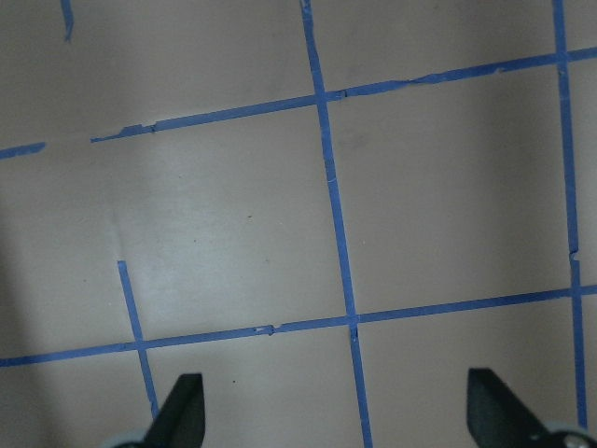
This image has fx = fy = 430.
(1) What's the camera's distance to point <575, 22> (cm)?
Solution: 41.6
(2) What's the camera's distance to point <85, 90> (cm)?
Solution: 46.0
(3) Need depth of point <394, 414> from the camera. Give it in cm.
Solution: 50.0
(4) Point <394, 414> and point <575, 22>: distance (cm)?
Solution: 45.1
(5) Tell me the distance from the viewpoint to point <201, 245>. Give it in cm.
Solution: 48.0
